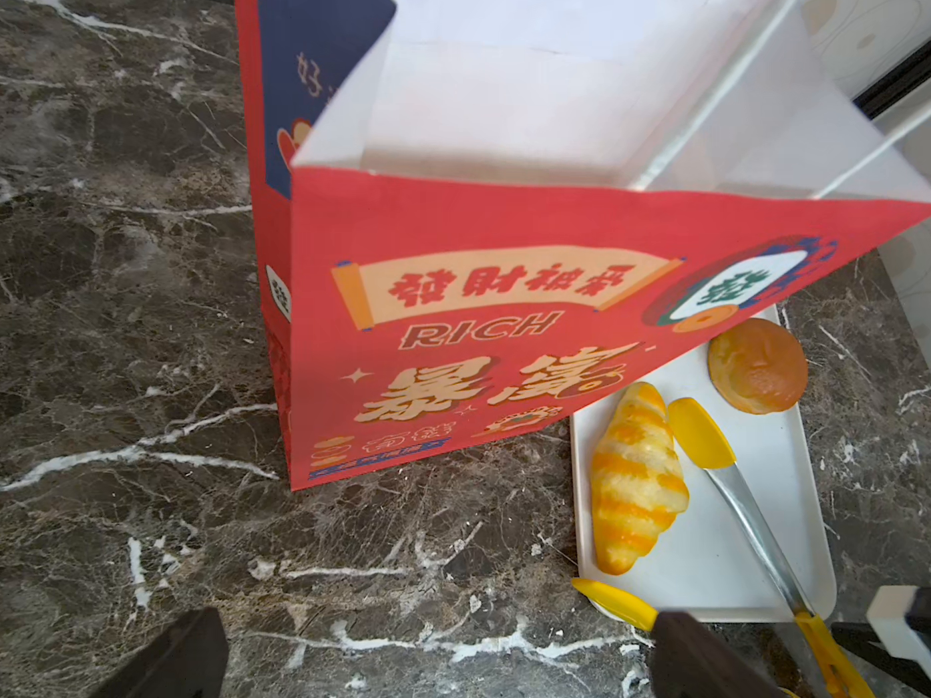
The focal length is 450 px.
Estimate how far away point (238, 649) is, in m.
0.28
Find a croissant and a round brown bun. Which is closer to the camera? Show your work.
Croissant: at (640, 489), depth: about 34.4 cm
Round brown bun: at (756, 353), depth: about 43.4 cm
Compare the depths: 34.4 < 43.4
Answer: croissant
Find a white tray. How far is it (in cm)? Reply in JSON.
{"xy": [702, 573], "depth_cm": 39.2}
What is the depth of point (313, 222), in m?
0.08
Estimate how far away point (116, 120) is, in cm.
35.5
